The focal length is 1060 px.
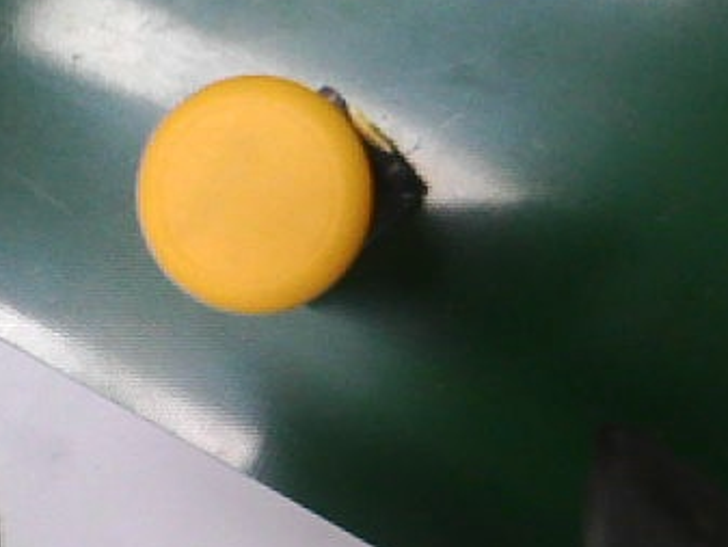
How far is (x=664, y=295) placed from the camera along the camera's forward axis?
9.19 inches

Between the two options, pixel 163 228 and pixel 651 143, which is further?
pixel 651 143

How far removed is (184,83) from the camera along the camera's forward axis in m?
0.244

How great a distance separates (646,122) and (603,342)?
4.8 centimetres

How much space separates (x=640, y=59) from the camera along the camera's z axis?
0.761 ft

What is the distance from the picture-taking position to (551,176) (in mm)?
235

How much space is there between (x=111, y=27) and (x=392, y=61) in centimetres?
6.7

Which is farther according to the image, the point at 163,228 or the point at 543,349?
the point at 543,349

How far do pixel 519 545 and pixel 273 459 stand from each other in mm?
57

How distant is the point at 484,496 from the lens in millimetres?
240

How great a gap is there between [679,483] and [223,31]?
17.0cm

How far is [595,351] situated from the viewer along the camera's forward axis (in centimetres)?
23.6

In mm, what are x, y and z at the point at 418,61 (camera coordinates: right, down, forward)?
(12, -47, 237)

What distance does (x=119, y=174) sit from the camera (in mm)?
246

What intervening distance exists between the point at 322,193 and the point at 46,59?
0.116 m

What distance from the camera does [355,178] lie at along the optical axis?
0.539 ft

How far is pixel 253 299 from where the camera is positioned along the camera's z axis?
165 millimetres

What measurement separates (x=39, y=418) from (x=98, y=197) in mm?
107

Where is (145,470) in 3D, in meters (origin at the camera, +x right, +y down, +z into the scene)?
(-0.066, 0.059, 0.322)

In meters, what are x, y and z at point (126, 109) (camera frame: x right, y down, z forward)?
(-0.056, -0.039, 0.245)

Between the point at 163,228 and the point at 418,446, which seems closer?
the point at 163,228
